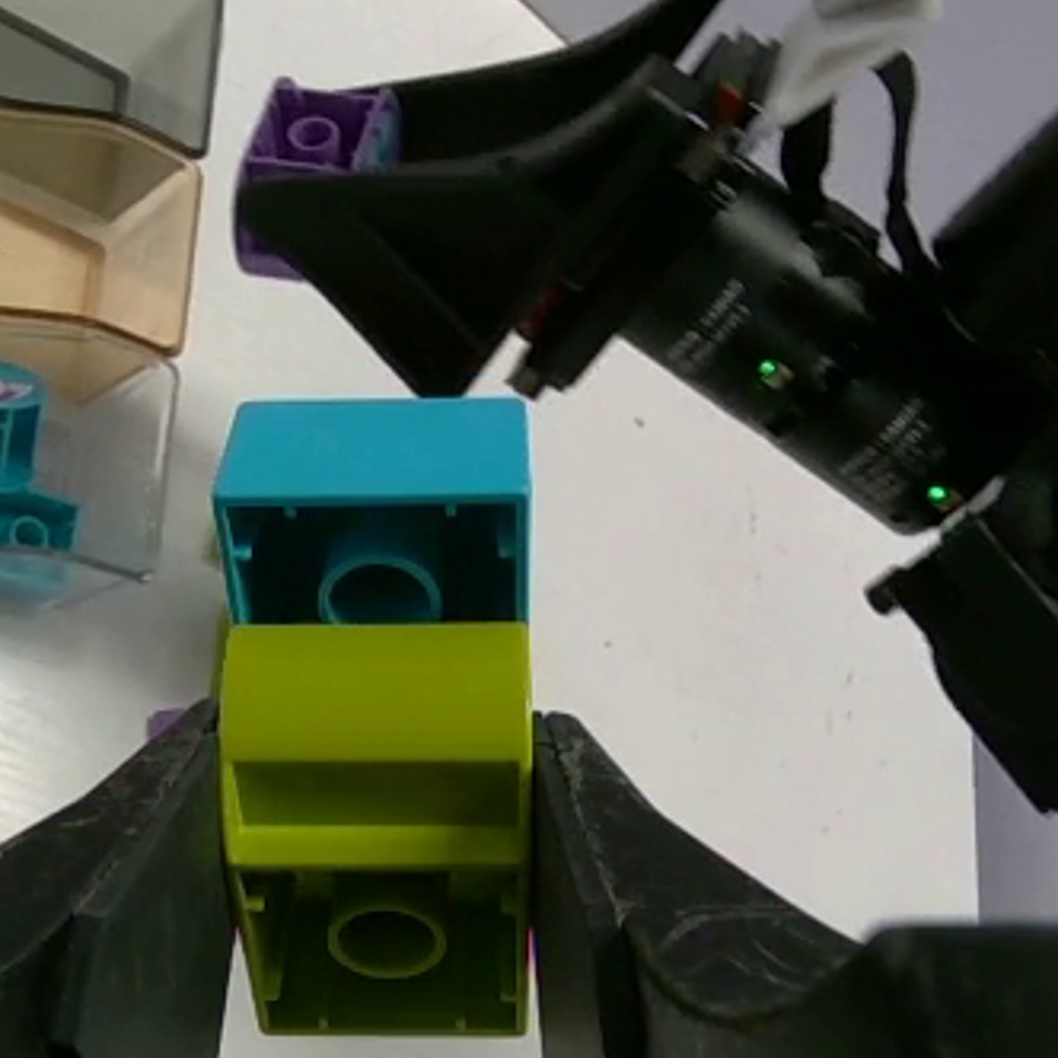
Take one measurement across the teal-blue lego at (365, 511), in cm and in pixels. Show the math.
Actual span: about 3.3 cm
Edges: (215, 511), (527, 511)
Span in pixels = 527 - 215 = 312 px
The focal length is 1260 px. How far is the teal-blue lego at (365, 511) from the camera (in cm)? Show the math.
Distance from the camera = focal length * actual span / span in pixels = 1260 * 3.3 / 312 = 13.3 cm
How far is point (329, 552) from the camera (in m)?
0.14
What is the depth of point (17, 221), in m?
0.47
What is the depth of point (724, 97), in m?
0.29
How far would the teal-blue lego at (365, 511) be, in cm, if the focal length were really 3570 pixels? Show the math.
Distance from the camera = focal length * actual span / span in pixels = 3570 * 3.3 / 312 = 37.8 cm
